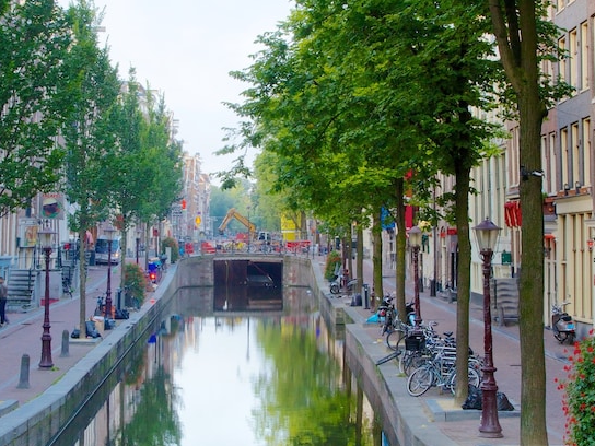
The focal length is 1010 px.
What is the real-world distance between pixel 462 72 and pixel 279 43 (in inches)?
474

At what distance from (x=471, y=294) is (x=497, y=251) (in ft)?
24.0

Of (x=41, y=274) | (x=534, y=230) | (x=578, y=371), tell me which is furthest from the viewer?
(x=41, y=274)

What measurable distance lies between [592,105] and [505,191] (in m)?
13.1

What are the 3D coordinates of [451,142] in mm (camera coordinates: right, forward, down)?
(2996, 19776, -1572)

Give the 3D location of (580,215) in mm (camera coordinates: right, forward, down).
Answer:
(9608, 34683, -246)

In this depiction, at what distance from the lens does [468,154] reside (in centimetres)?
2014

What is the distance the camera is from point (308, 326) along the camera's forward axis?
5294 cm

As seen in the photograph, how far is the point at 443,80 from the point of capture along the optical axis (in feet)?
63.4

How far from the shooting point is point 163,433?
80.6 ft

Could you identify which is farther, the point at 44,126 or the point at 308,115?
the point at 308,115

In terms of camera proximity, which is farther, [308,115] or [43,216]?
[43,216]

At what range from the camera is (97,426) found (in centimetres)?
2451

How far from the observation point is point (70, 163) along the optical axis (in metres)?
36.6

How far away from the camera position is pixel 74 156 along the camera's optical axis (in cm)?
3636

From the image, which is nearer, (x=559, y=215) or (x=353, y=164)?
(x=353, y=164)

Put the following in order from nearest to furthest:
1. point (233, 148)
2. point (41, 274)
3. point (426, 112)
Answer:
point (426, 112) → point (233, 148) → point (41, 274)

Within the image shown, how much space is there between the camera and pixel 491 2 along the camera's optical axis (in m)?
14.9

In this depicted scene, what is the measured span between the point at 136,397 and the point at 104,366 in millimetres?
1337

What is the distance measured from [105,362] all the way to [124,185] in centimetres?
1367

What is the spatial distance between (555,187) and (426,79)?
1897 cm

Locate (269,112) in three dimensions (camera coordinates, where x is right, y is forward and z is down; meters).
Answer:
(-0.81, 28.86, -3.19)

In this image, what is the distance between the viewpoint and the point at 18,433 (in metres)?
17.4
